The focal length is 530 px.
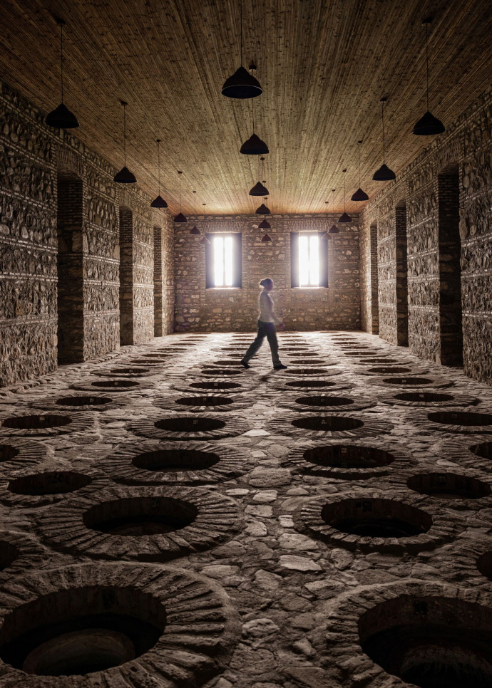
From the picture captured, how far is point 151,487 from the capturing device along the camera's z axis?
3.31m

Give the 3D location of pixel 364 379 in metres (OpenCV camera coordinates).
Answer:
(1.73, 0.53, 7.68)

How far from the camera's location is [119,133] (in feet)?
32.3

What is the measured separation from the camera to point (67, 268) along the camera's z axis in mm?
10375

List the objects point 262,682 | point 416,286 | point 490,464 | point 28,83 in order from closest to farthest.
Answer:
point 262,682
point 490,464
point 28,83
point 416,286

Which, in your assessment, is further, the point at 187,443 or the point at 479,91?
the point at 479,91

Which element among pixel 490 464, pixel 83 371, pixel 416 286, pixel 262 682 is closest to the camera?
pixel 262 682

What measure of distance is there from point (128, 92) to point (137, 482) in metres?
6.54

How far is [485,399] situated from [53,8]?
651cm

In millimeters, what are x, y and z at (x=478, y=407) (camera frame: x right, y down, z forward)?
(2535, 689, 5738)

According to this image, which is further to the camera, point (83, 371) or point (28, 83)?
point (83, 371)

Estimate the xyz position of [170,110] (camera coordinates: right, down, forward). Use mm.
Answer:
(-1251, -3859, 8656)

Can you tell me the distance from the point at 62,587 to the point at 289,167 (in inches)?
465

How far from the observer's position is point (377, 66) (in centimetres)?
714

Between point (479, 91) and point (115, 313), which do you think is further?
point (115, 313)

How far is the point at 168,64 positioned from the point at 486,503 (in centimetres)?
655

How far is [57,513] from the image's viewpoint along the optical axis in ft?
9.64

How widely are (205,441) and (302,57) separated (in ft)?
17.4

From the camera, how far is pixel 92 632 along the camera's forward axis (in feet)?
6.79

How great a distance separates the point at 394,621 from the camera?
2021mm

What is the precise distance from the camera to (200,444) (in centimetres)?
430

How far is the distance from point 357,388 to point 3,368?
195 inches

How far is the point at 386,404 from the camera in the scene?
19.3ft
